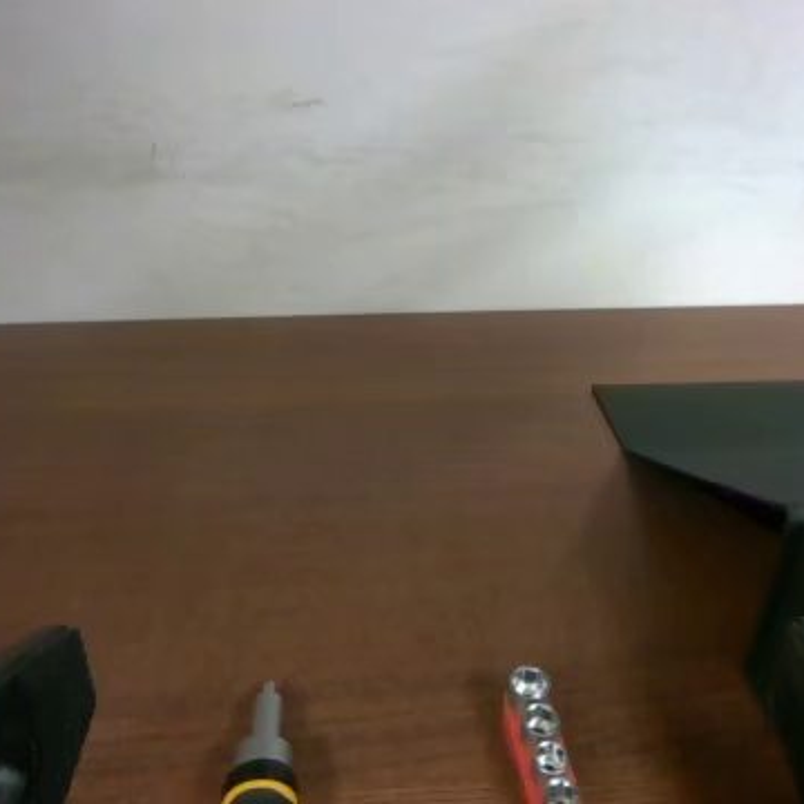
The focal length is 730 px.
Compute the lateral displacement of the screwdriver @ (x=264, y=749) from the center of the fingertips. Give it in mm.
Left 59 mm.

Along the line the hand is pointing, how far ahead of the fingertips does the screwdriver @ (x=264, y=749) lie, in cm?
10.0 cm.

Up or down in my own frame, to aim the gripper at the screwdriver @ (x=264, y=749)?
Down.

